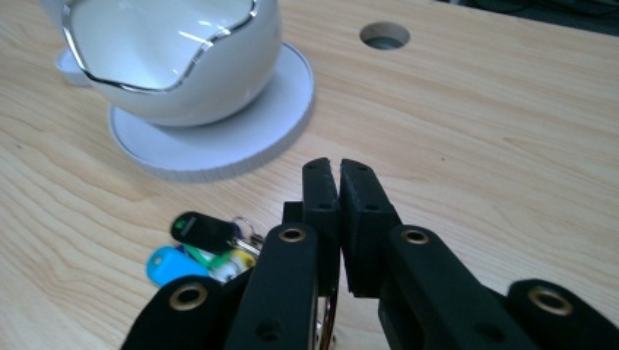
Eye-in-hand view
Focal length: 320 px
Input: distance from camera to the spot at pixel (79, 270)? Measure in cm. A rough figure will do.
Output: The camera is 20 cm from the spot at pixel (79, 270).
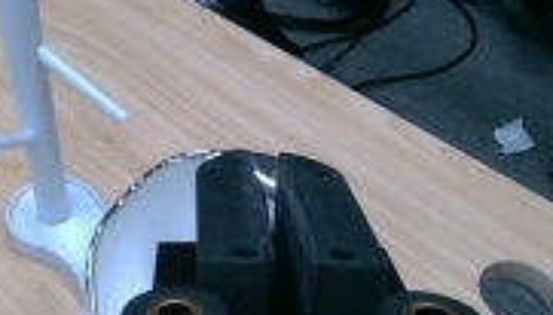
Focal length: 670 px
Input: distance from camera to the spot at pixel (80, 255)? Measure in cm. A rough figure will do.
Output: The camera is 38 cm from the spot at pixel (80, 255).
